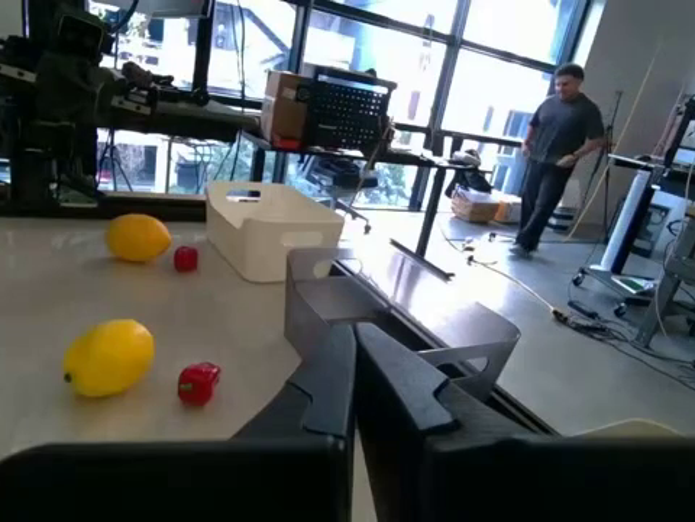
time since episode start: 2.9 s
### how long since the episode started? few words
2.9 s

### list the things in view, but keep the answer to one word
Workspace

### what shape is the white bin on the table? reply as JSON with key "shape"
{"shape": "rectangular"}

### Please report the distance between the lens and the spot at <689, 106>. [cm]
That's 284.1 centimetres.

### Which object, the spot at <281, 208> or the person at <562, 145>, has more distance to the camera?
The person at <562, 145>, I'd say.

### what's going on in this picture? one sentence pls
A black gripper points over a table with yellow and red produce-like items and two bins, while a man stands in the background of a room with big windows.

